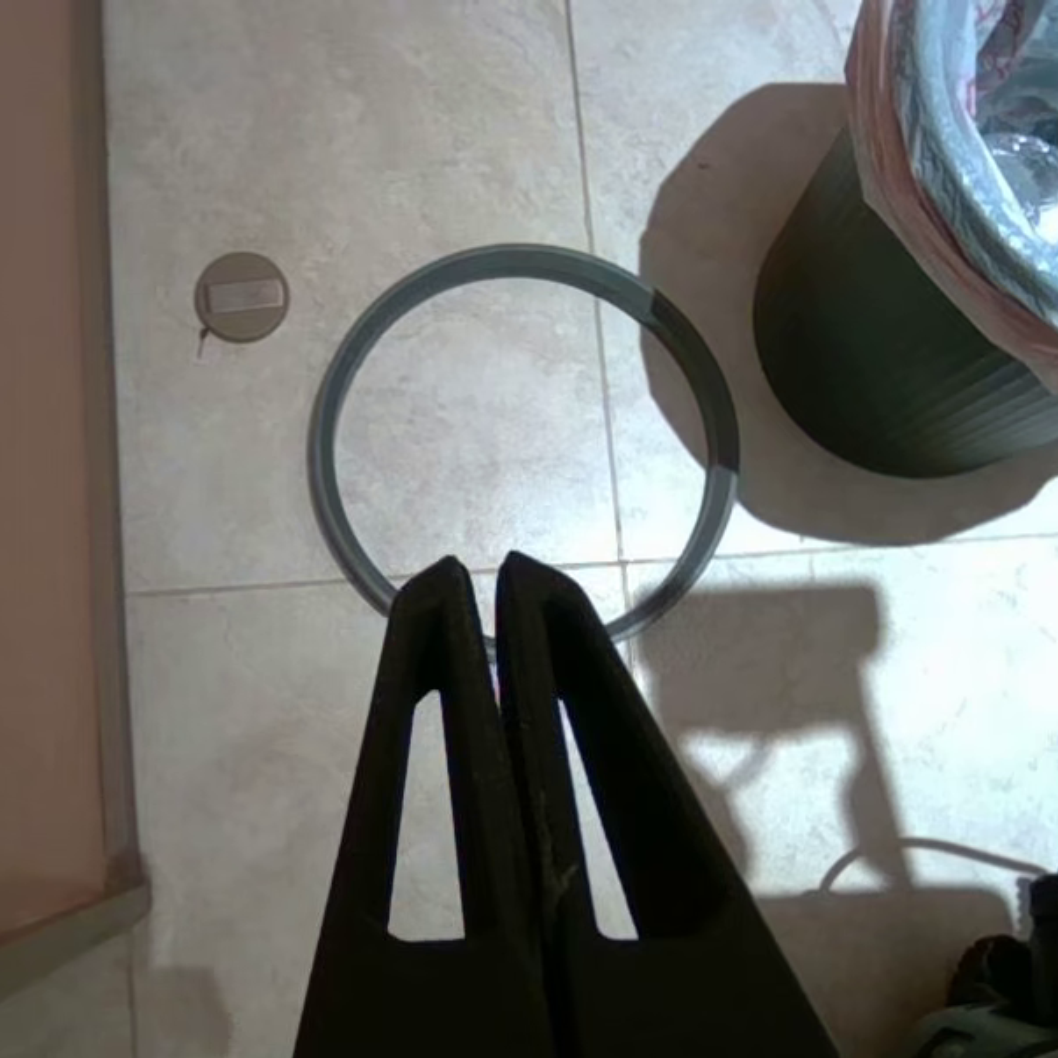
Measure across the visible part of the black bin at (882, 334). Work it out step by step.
Actual size ≈ 18.3 cm
Opposite edges: (773, 242), (1022, 453)
Apparent size = √((1022 − 773)² + (453 − 242)²) = 326 px
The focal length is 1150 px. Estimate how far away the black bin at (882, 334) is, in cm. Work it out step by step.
Depth = focal length × actual size ÷ apparent size = 1150 × 18.3 ÷ 326 = 64.6 cm
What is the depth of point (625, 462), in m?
0.70
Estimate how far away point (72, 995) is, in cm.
66.3
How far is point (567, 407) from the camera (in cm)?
70.7
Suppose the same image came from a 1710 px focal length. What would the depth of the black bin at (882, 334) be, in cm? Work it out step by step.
Depth = focal length × actual size ÷ apparent size = 1710 × 18.3 ÷ 326 = 96.0 cm
